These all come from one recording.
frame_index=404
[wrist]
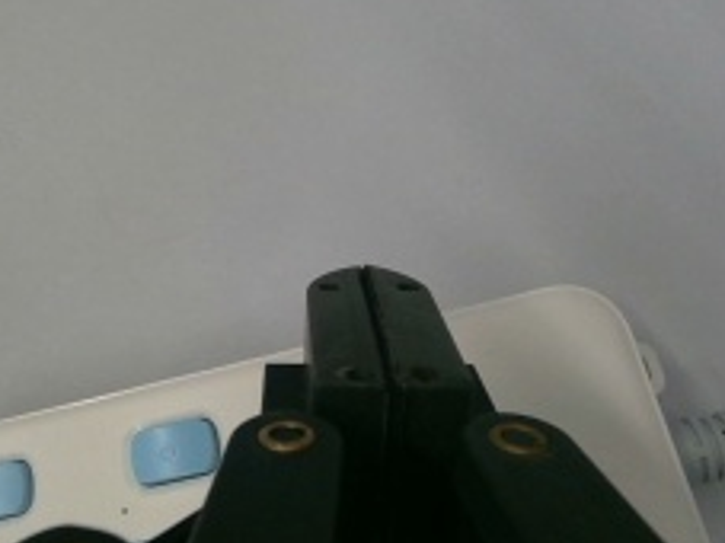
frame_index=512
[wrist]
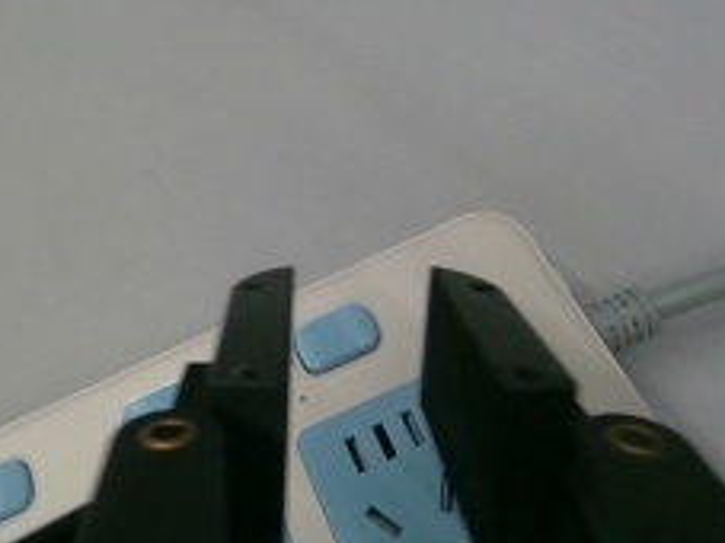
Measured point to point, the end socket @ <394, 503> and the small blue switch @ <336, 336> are 0.037 m apart.
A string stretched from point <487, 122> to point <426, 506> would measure 0.115 m.
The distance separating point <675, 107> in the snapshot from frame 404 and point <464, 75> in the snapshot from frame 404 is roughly 0.051 m.
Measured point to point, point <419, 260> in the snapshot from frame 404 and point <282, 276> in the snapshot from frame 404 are 0.035 m apart.
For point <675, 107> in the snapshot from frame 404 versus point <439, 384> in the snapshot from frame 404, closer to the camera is point <439, 384> in the snapshot from frame 404.
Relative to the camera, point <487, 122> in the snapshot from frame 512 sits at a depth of 0.205 m.
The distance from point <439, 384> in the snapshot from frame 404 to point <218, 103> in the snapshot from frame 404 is 0.145 m.
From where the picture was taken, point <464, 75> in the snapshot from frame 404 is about 0.187 m away.
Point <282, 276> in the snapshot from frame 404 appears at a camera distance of 0.177 m.
